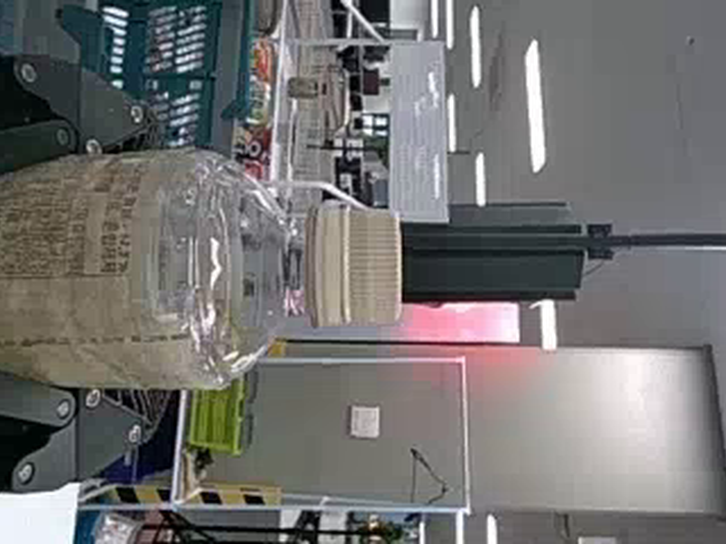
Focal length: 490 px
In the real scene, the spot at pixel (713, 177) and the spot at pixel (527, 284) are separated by 140cm, point to point.
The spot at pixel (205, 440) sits 188cm from the camera.
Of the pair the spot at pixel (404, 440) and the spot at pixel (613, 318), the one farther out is the spot at pixel (613, 318).
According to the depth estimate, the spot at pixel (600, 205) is 341cm from the camera.
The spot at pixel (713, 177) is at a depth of 232cm.
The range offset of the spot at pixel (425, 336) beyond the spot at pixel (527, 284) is 68cm.
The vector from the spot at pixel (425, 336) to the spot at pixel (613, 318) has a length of 151cm.
